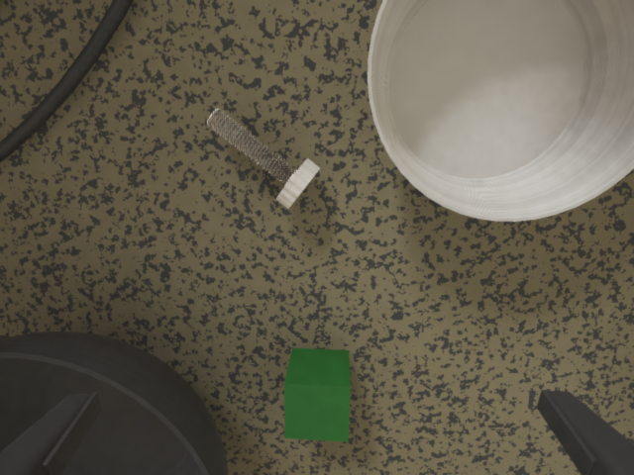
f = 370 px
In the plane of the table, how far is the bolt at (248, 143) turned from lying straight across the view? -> approx. 38 deg
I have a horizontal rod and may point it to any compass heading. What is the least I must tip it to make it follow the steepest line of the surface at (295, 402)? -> approx. 0 deg
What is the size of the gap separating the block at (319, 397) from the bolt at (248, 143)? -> approx. 3.2 inches
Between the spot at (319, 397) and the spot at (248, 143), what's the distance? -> approx. 4.8 inches
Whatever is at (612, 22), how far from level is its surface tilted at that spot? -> approx. 73 deg
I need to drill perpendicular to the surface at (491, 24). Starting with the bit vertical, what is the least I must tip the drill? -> approx. 0 deg
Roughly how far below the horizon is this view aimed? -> approx. 75 deg
